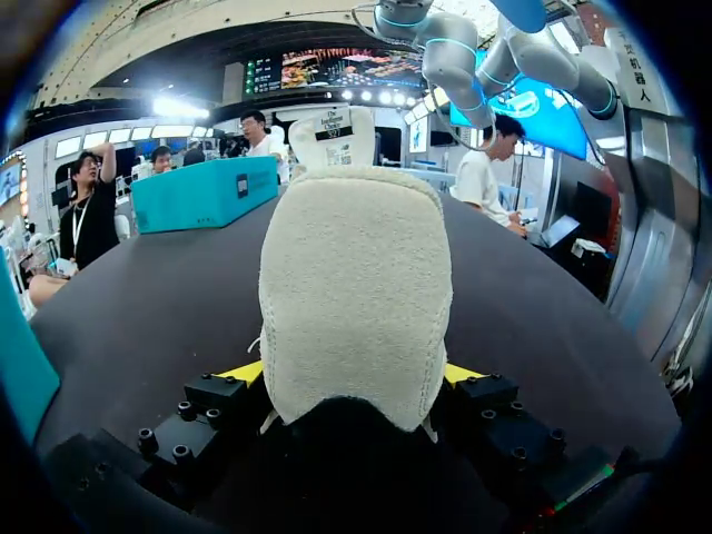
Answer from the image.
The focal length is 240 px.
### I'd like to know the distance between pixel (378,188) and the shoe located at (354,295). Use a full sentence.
From pixel (378,188) to the shoe located at (354,295) it is 1.2 inches.

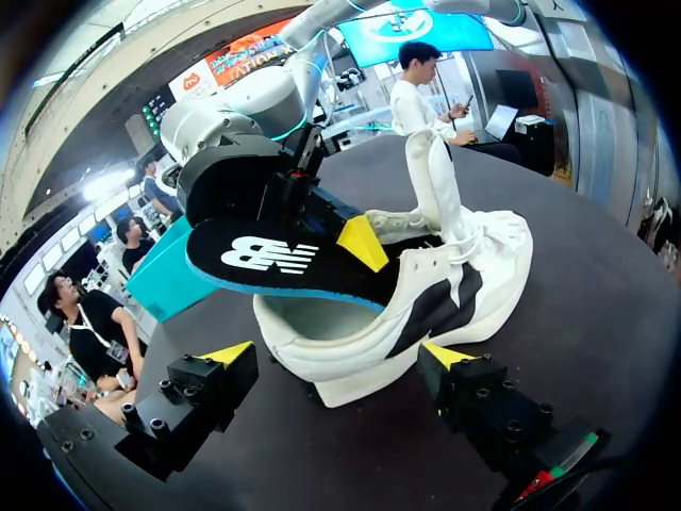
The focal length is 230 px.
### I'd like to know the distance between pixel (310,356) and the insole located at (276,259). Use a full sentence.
From pixel (310,356) to the insole located at (276,259) it is 2.5 inches.

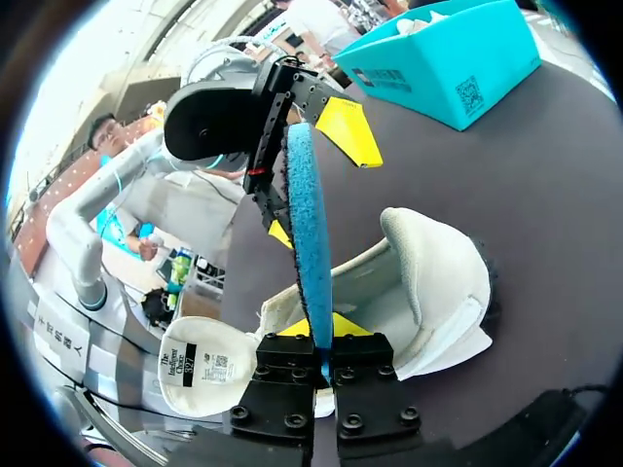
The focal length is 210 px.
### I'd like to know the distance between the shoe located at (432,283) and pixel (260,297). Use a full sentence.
From the shoe located at (432,283) to pixel (260,297) it is 13.7 inches.

